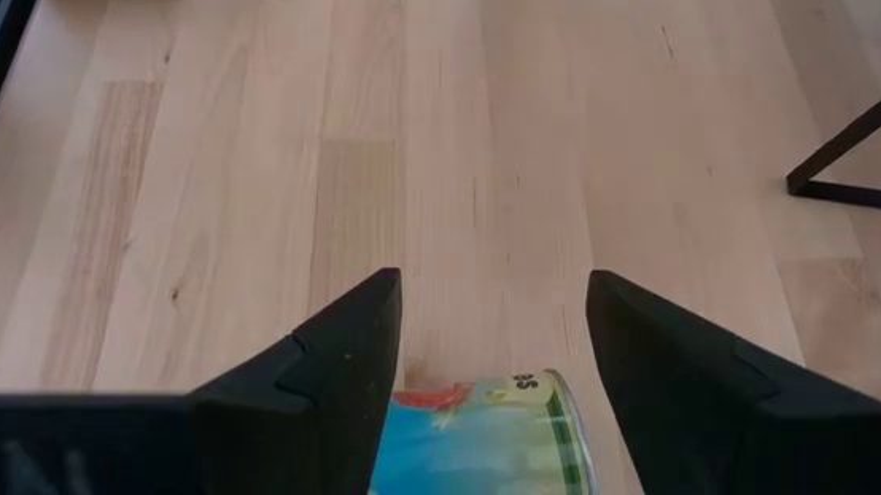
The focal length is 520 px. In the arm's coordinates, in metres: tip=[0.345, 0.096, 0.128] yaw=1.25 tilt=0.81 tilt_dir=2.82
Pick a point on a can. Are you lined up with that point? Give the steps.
Can: pixel (479, 438)
Spot straight below the gripper: (474, 384)
Gap right in the picture: about -0.001 m
Gap up in the picture: about -0.025 m
Picture right, in the arm's axes = (cos(yaw), sin(yaw)) = (cos(1.25), sin(1.25)) = (0.315, 0.949)
Picture up, in the arm's axes = (-sin(yaw), cos(yaw)) = (-0.949, 0.315)
Move = gap right * picture right + gap up * picture up = -0.001 * (0.315, 0.949) + (-0.025) * (-0.949, 0.315) = (0.023, -0.009) m
New position = tip + move = (0.345, 0.096) + (0.023, -0.009) = (0.368, 0.087) m
Length of the move = sqrt(0.023^2 + (-0.009)^2) = 0.025 m
Lined up (within 0.02 m)? 0.025 >= 0.02, so no
